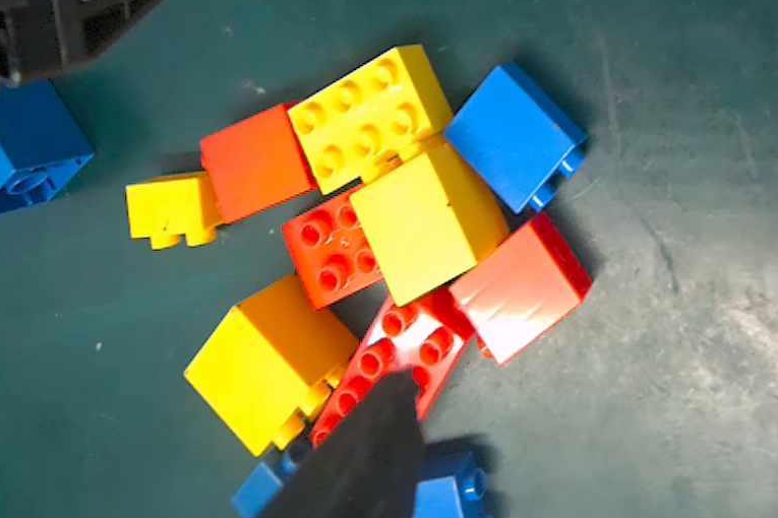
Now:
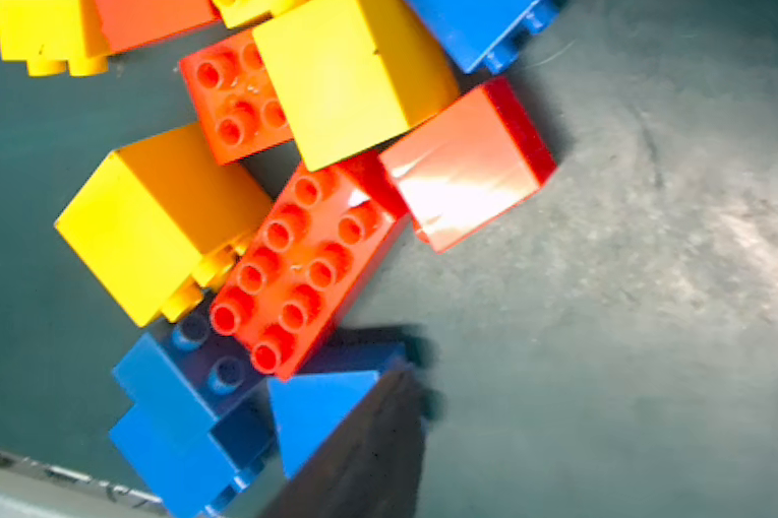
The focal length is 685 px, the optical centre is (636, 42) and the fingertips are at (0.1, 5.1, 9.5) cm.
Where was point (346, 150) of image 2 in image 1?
[427, 286]
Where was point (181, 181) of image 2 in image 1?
[288, 326]
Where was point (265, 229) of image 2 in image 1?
[358, 359]
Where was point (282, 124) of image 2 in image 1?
[371, 269]
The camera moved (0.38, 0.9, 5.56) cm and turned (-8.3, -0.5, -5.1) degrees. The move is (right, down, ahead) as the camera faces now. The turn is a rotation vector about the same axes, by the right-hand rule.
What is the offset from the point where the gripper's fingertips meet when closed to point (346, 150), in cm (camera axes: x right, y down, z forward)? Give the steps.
Same point in image 1: (427, 286)
Lens distortion: small
With the camera's turn undone = (427, 286) rotated by (8.3, 0.5, 5.1) degrees = (426, 160)
Parallax in x = 426 - 346 = 80 px
Pixels from centre = 426 - 636 = -210 px
Depth = (focal length * move right - pixels from centre * move ahead) / parallax = (685 * 0.38 - (-210) * 5.56) / 80 = (260.3 - (-1167.6)) / 80 = 1427.9 / 80 = 17.8 cm
Right of the camera ≈ -7.6 cm
Down from the camera ≈ 2.6 cm
From the fingertips = (right, down, depth) - fingertips = (-7.6, 2.6, 17.8) - (0.1, 5.1, 9.5) = (-7.7, -2.5, 8.3) cm
Would the fingertips close on that exact spot? no
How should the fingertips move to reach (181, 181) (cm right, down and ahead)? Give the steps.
Same point in image 1: (288, 326)
Lens distortion: small
With the camera's turn undone = (288, 326) rotated by (8.3, 0.5, 5.1) degrees = (292, 185)
Parallax in x = 292 - 181 = 111 px
Pixels from centre = 292 - 636 = -344 px
Depth = (focal length * move right - pixels from centre * move ahead) / parallax = (685 * 0.38 - (-344) * 5.56) / 111 = (260.3 - (-1912.64)) / 111 = 2172.94 / 111 = 19.6 cm
Right of the camera ≈ -13.1 cm
Down from the camera ≈ 3.7 cm
From the fingertips = (right, down, depth) - fingertips = (-13.1, 3.7, 19.6) - (0.1, 5.1, 9.5) = (-13.2, -1.4, 10.1) cm
Would the fingertips close on that exact spot? no
